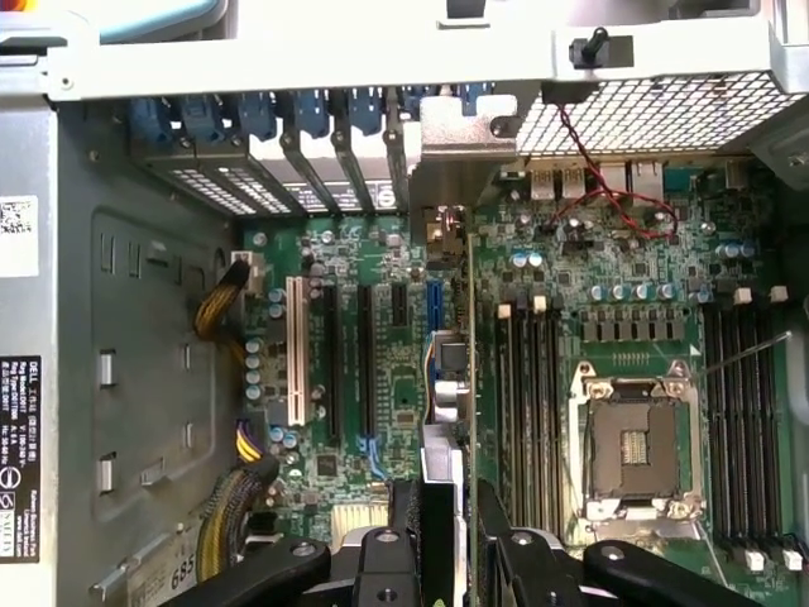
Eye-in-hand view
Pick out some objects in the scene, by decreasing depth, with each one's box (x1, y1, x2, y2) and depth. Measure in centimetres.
1. black RAM slot: [322, 286, 345, 443], 29.8 cm
2. black RAM slot: [496, 319, 516, 520], 29.5 cm
3. black RAM slot: [356, 286, 377, 438], 29.5 cm
4. black RAM slot: [511, 306, 531, 526], 29.1 cm
5. black RAM slot: [704, 305, 732, 546], 29.1 cm
6. black RAM slot: [721, 310, 750, 537], 28.9 cm
7. black RAM slot: [756, 312, 782, 543], 28.8 cm
8. metal expansion slot cover: [286, 277, 312, 425], 28.8 cm
9. black RAM slot: [738, 306, 769, 540], 28.5 cm
10. green motherboard: [243, 168, 800, 606], 28.0 cm
11. black yellow cable bundle: [236, 420, 263, 463], 26.3 cm
12. red wire: [550, 105, 679, 239], 25.2 cm
13. black yellow cable bundle: [193, 259, 250, 364], 23.9 cm
14. black yellow cable bundle: [197, 455, 279, 583], 21.7 cm
15. blue plastic slot clip: [178, 95, 226, 143], 18.3 cm
16. blue plastic slot clip: [129, 97, 173, 144], 18.3 cm
17. blue plastic slot clip: [349, 87, 383, 137], 18.0 cm

